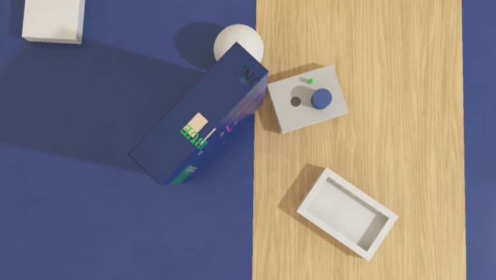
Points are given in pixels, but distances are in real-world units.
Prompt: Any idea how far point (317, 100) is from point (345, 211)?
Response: 13.4 cm

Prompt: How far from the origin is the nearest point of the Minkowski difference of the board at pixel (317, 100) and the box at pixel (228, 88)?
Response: 1.0 cm

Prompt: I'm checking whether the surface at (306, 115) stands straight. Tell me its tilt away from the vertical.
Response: 90 degrees

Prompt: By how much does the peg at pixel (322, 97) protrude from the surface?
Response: 2.1 cm

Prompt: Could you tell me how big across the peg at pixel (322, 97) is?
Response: 2.1 cm

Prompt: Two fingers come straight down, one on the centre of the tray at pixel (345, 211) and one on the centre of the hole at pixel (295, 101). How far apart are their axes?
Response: 14.1 cm

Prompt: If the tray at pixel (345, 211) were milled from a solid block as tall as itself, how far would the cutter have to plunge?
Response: 1.2 cm

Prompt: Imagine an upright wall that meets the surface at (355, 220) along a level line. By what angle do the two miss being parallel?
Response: 90 degrees

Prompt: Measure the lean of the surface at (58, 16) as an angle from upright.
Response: 90 degrees

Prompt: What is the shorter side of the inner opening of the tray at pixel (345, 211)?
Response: 4.6 cm

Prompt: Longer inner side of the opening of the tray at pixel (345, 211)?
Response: 8.3 cm

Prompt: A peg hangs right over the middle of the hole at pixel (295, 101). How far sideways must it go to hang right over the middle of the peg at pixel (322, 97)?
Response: 2.8 cm

